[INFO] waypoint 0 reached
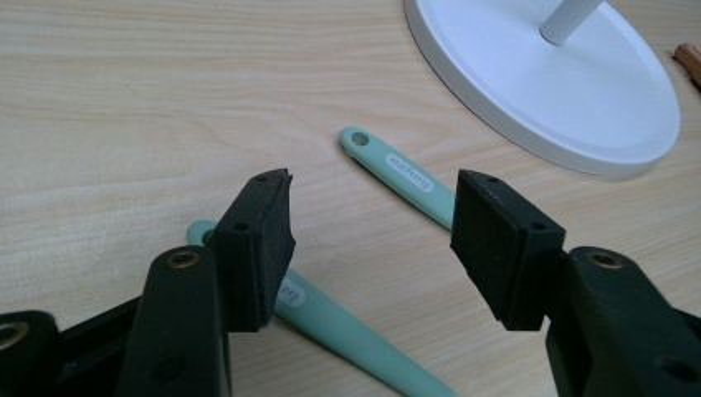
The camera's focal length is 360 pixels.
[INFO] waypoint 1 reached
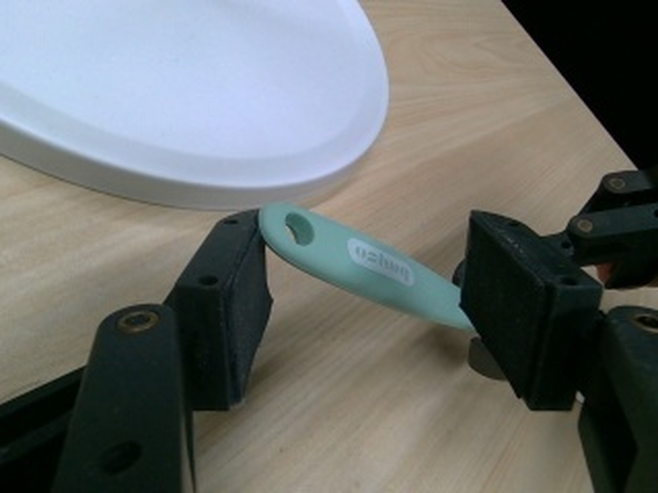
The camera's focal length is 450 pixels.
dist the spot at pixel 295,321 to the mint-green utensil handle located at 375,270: 48 millimeters
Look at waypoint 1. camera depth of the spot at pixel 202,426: 111 millimeters
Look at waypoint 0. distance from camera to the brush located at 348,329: 122 millimeters
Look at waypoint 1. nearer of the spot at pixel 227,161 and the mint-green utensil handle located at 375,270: the mint-green utensil handle located at 375,270
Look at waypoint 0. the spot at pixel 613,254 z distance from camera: 73 millimeters
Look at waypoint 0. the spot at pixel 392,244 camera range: 147 millimeters
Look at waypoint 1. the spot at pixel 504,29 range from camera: 405 millimeters
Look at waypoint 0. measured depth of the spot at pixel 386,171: 154 millimeters
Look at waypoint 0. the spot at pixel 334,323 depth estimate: 121 millimeters
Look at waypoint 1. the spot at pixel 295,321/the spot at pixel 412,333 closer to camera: the spot at pixel 295,321
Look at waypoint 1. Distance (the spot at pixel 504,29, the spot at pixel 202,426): 428 millimeters
